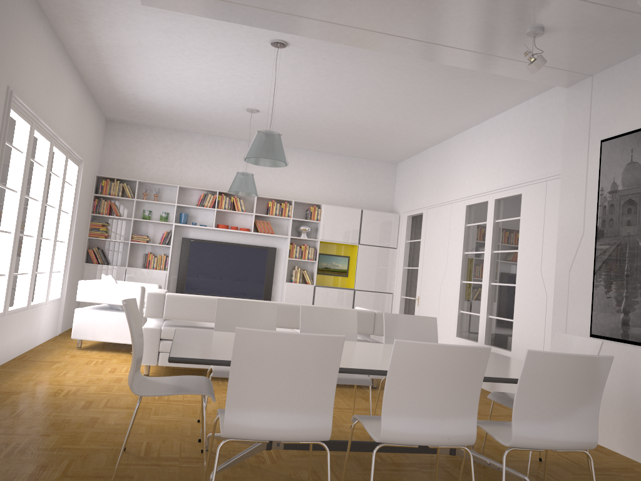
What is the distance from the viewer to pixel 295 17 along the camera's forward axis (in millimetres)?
4690

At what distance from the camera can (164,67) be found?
6724mm

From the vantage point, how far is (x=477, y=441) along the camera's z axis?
438 centimetres

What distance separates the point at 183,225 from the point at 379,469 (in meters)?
6.71

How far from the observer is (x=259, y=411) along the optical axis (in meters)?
2.35

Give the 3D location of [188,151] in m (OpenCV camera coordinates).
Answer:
(-2.36, -1.38, 9.89)

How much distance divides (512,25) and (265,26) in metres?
2.09

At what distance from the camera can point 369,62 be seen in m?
5.95

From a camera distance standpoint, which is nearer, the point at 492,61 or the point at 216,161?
the point at 492,61

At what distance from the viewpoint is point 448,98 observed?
22.4 ft

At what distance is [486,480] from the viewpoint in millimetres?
3503

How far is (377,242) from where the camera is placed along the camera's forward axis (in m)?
10.2

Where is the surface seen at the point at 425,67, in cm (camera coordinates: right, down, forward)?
(112, -173, 593)

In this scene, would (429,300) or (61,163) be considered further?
(429,300)

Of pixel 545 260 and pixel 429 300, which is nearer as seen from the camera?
pixel 545 260

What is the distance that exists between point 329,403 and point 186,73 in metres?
5.44

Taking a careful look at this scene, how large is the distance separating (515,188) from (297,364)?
199 inches

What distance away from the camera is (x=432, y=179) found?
9.09 m

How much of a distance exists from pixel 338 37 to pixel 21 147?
327cm

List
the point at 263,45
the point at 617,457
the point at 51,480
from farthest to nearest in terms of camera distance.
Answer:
the point at 263,45
the point at 617,457
the point at 51,480

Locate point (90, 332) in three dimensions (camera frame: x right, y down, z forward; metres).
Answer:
(-2.80, 1.26, 6.75)

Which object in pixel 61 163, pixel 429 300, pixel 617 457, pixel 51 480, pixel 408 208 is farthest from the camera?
pixel 408 208

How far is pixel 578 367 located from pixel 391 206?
8152mm
